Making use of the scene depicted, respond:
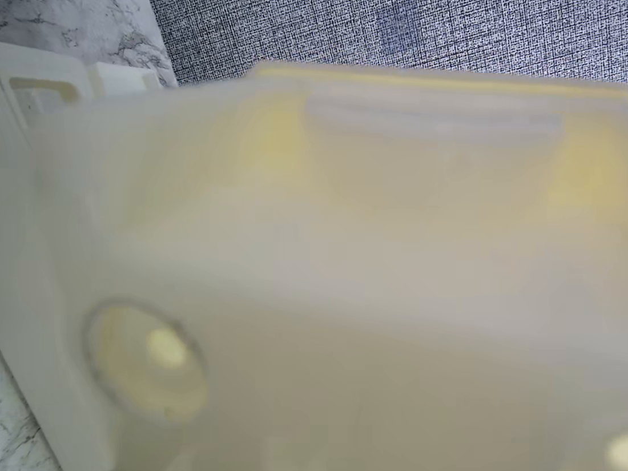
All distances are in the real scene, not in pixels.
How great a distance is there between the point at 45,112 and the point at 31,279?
0.10 meters

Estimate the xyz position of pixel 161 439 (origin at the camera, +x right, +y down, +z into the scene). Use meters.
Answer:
(-0.065, 0.083, 0.177)

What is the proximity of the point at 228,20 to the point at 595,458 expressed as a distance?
66.5 cm

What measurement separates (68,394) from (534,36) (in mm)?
688

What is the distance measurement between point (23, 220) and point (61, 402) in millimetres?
127

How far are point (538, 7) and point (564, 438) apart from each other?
60.7 cm

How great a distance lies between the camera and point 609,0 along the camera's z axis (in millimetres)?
510

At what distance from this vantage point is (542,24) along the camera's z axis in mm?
536

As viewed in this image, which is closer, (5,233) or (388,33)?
(5,233)

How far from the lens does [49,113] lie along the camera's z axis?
0.882 ft

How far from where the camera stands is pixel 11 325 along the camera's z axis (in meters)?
0.28

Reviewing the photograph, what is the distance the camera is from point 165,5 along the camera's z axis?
0.62 m

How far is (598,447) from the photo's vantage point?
5.29 inches

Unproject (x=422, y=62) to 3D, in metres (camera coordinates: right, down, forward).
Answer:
(0.174, -0.255, 0.579)

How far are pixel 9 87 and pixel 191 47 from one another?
439 millimetres

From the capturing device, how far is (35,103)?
0.853ft

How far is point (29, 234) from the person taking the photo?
0.26 m

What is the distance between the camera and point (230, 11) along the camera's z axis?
1.997ft

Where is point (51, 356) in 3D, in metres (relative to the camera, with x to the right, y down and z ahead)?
(-0.174, 0.076, 0.283)
